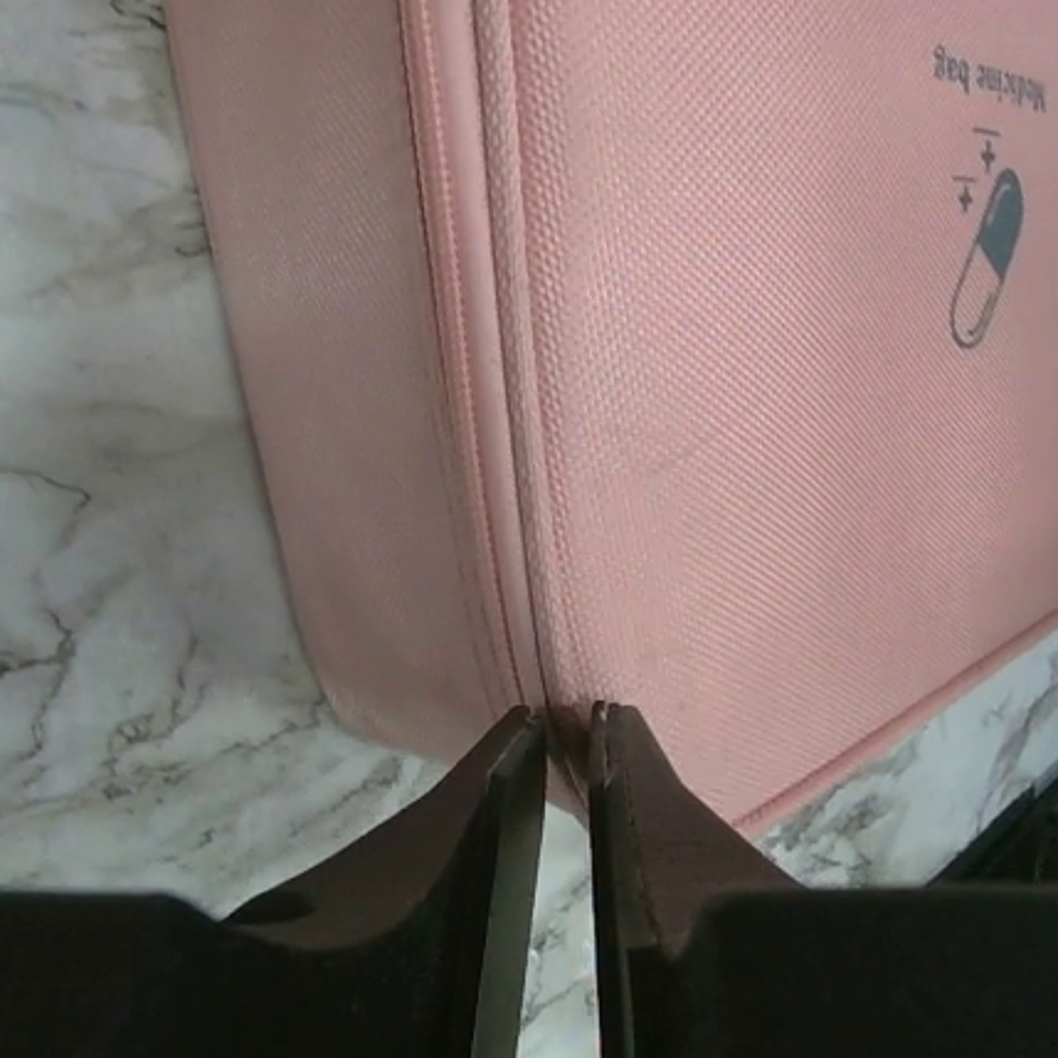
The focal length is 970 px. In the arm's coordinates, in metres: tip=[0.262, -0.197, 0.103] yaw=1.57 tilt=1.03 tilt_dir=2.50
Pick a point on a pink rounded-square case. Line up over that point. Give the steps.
Pink rounded-square case: at (679, 334)
Where the gripper would land: (420, 688)
Gap right in the image ≈ 0.016 m
Gap up in the image ≈ 0.059 m
Image right, in the arm's axes = (cos(yaw), sin(yaw)) = (cos(1.57), sin(1.57)) = (0.001, 1.000)
Image up, in the arm's axes = (-sin(yaw), cos(yaw)) = (-1.000, 0.001)
Move = gap right · image right + gap up · image up = 0.016 · (0.001, 1.000) + 0.059 · (-1.000, 0.001) = (-0.059, 0.016) m
New position = tip + move = (0.262, -0.197) + (-0.059, 0.016) = (0.203, -0.181) m
Distance to move = √((-0.059)² + 0.016²) = 0.061 m
Lined up to begin with (within 0.02 m)? 0.061 ≥ 0.02, so no
